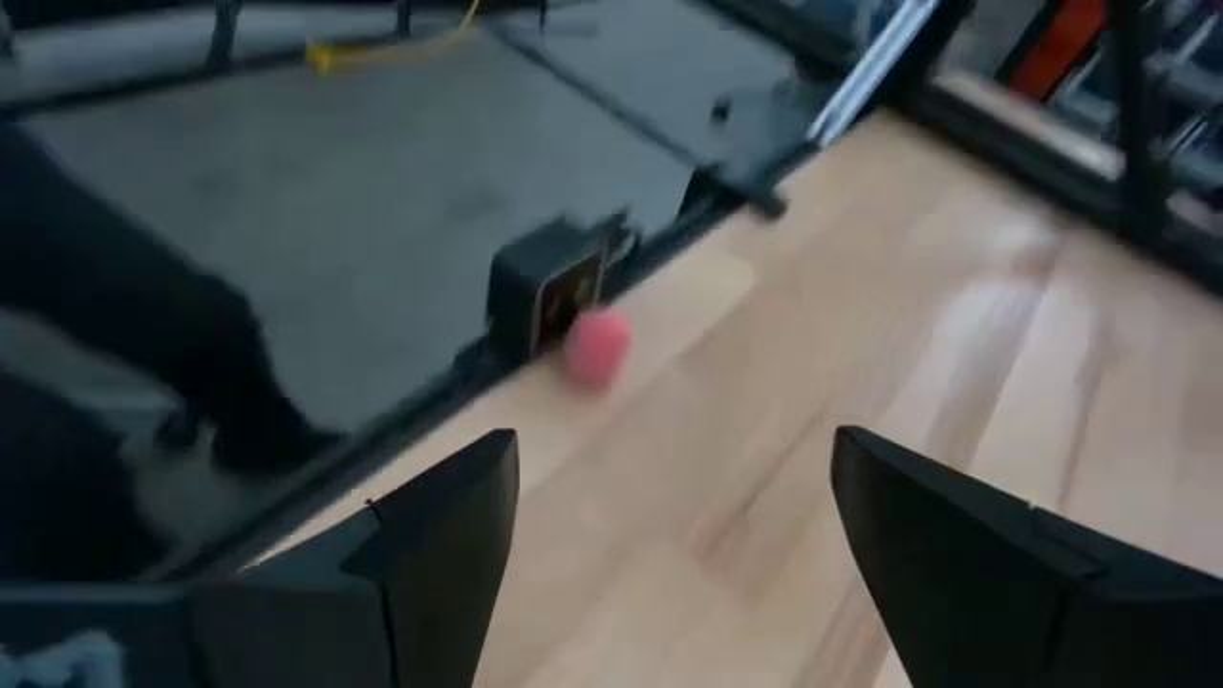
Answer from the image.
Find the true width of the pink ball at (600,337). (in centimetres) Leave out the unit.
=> 2.6
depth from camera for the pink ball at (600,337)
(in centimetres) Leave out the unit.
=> 26.8
